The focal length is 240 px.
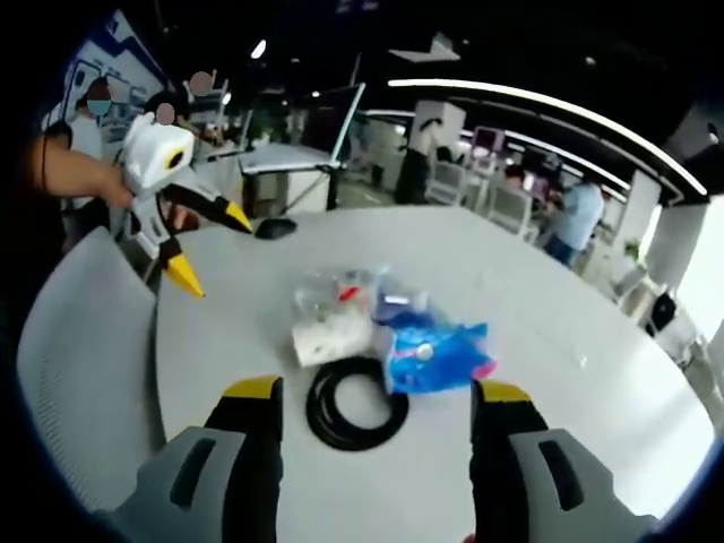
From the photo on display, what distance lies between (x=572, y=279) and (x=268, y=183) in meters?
2.62

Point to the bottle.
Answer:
[334, 294]

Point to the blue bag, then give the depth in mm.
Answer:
[436, 353], 253 mm

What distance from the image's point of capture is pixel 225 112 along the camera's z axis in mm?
3057

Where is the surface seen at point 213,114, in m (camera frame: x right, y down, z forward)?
(-2.899, -2.906, 2.864)

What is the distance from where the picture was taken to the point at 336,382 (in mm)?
232

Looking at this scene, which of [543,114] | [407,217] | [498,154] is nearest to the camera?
[407,217]

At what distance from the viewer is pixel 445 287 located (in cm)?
44.8

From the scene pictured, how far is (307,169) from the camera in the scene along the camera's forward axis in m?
0.57

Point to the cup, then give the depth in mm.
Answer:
(326, 337), 231 mm

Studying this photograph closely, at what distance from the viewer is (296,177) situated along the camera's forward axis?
185.1cm

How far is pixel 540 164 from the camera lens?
2.39m

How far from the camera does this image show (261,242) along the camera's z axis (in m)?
0.47

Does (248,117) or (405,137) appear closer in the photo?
(248,117)

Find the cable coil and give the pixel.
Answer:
(356, 404)

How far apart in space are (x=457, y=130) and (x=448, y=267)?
16.448ft

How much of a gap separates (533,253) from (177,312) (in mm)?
1033

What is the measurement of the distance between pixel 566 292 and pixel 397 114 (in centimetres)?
522.8

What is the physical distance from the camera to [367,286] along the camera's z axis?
299 millimetres

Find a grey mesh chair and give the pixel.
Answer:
[79, 362]

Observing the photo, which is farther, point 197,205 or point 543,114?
point 543,114

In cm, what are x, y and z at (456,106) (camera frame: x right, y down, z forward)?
(175.9, -358.2, 395.4)
